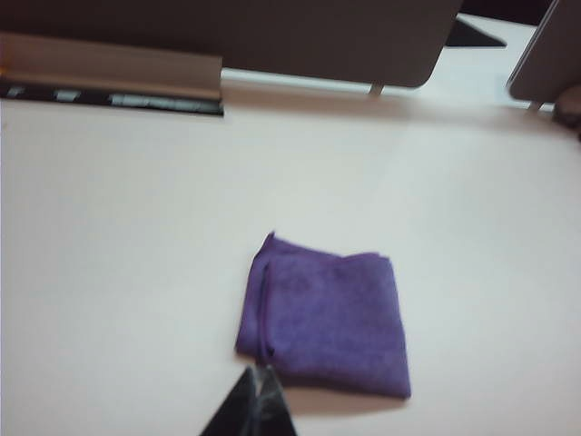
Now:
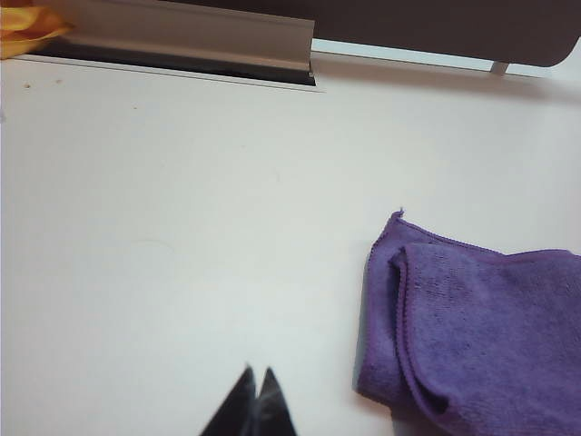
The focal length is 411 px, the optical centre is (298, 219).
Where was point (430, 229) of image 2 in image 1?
[297, 240]
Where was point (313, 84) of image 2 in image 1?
[222, 113]
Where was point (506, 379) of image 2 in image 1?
[321, 336]
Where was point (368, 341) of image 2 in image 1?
[242, 322]
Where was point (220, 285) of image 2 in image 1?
[149, 292]
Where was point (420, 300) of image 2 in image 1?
[276, 293]
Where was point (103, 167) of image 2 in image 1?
[54, 206]
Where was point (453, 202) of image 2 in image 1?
[317, 217]
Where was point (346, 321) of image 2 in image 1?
[233, 309]
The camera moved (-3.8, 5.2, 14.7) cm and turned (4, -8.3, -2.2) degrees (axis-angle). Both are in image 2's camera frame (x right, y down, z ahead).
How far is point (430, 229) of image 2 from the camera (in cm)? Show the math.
Same point in image 1: (297, 240)
Lens distortion: small
Without the rotation = (297, 240) rotated by (-4, 8.3, 2.2) degrees = (356, 270)
Parallax in x = 356 - 430 = -74 px
Pixels from centre = 356 - 298 = 58 px
Depth = (focal length · move right - pixels from centre · move ahead) / parallax = (411 · (-3.8) - 58 · 14.7) / (-74) = (-1561.8 - 852.6) / (-74) = -2414.4 / (-74) = 32.6 cm
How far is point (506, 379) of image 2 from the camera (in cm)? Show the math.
Same point in image 1: (321, 336)
Lens distortion: small
Without the rotation = (321, 336) rotated by (-4, 8.3, 2.2) degrees = (378, 372)
Parallax in x = 378 - 506 = -128 px
Pixels from centre = 378 - 298 = 80 px
Depth = (focal length · move right - pixels from centre · move ahead) / parallax = (411 · (-3.8) - 80 · 14.7) / (-128) = (-1561.8 - 1176) / (-128) = -2737.8 / (-128) = 21.4 cm
